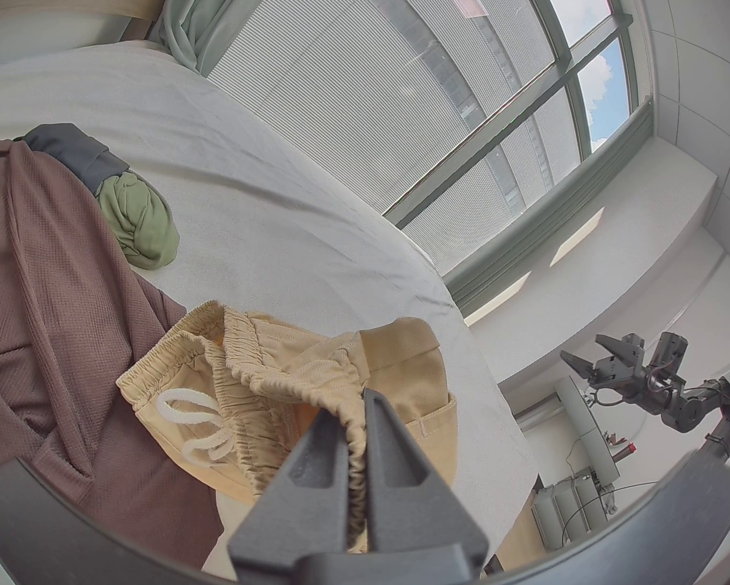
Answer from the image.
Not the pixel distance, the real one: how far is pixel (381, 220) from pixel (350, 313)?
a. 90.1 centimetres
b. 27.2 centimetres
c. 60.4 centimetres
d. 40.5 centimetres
a
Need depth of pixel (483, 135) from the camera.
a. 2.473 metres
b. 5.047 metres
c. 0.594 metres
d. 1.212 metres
d
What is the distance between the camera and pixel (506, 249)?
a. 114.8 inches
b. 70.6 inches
b
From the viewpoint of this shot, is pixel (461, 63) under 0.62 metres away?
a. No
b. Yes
a
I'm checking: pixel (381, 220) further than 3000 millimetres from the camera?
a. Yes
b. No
b
